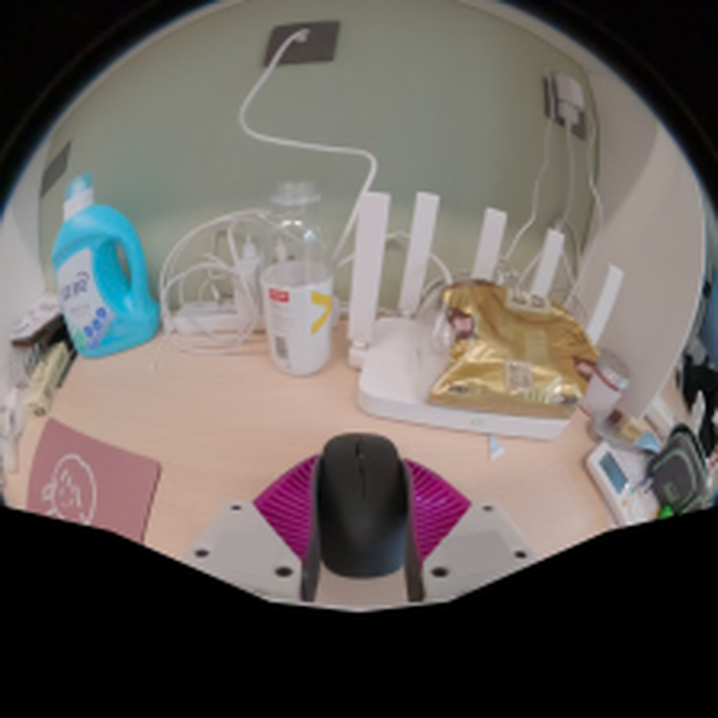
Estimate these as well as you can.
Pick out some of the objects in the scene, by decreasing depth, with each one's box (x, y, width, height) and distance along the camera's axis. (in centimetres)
white cable: [151, 208, 121, 161], 34.4 cm
white power strip: [173, 298, 71, 39], 32.0 cm
white power adapter: [231, 237, 32, 93], 29.2 cm
clear plastic bottle: [269, 183, 61, 102], 20.8 cm
gold foil snack bag: [430, 282, 169, 135], 20.7 cm

